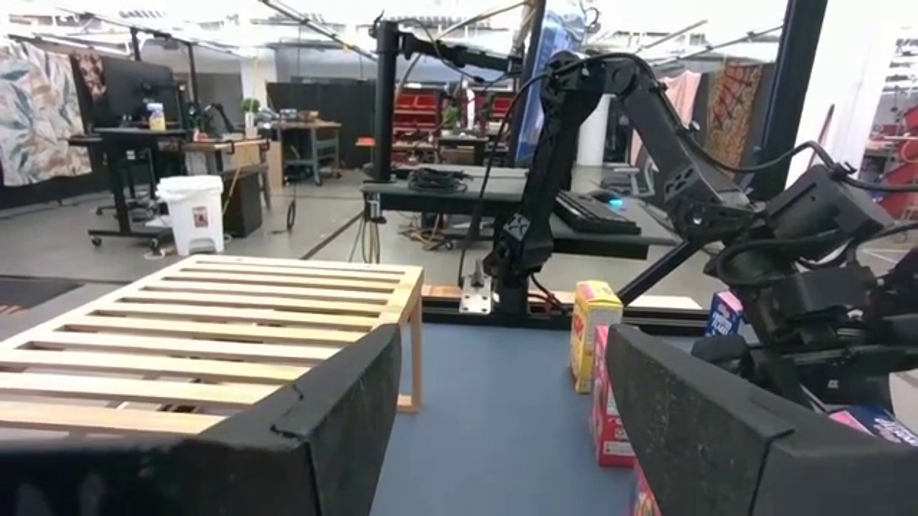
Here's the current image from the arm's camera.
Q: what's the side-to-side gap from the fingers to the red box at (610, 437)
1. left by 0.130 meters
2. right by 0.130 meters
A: 2. right by 0.130 meters
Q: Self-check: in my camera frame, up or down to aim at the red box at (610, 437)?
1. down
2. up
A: 1. down
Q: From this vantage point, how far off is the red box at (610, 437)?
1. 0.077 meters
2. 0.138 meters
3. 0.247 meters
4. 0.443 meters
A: 4. 0.443 meters
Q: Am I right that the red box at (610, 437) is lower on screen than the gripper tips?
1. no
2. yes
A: 2. yes
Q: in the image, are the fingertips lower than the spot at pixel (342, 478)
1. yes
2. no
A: 2. no
